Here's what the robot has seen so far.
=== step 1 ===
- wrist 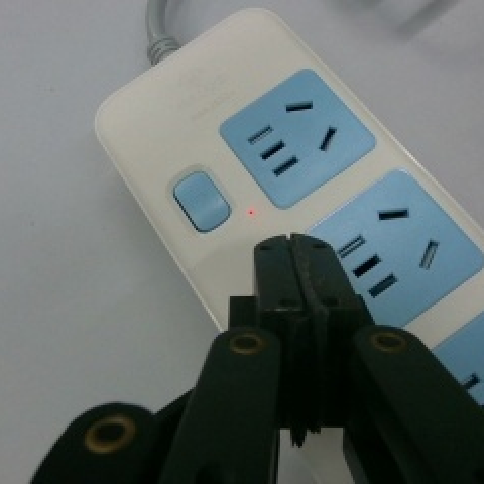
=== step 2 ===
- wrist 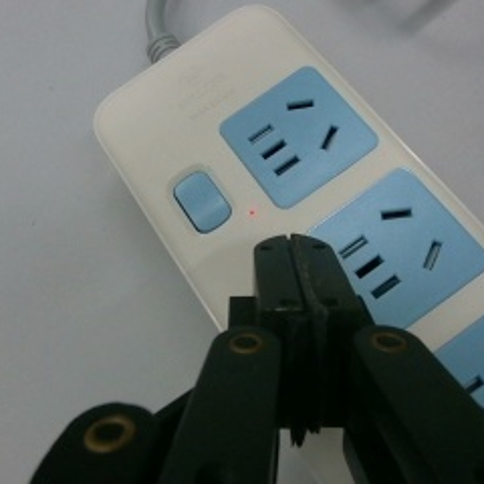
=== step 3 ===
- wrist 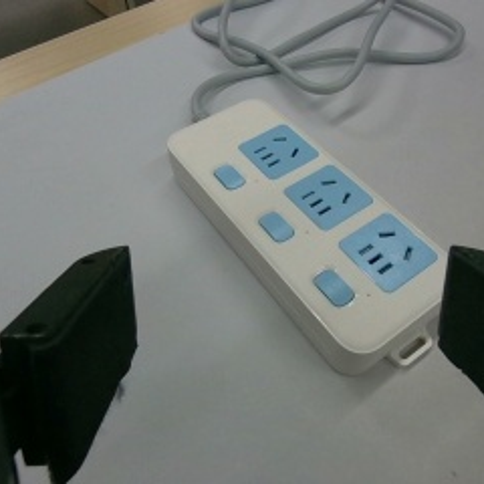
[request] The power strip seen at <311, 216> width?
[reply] 2.8 inches
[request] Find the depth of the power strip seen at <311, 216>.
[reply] 8.5 inches
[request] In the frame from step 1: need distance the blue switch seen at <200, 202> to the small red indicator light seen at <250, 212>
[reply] 0.6 inches
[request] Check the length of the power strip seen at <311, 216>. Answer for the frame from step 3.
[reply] 6.8 inches
